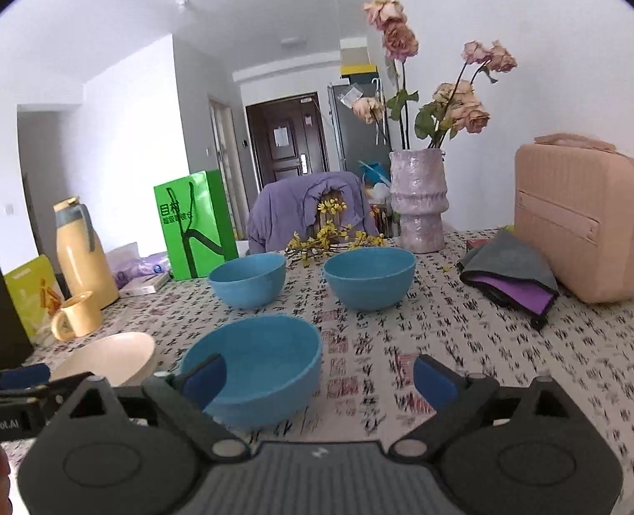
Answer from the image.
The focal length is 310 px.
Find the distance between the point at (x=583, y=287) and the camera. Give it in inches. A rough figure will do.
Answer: 13 inches.
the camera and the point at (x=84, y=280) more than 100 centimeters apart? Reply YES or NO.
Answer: NO.
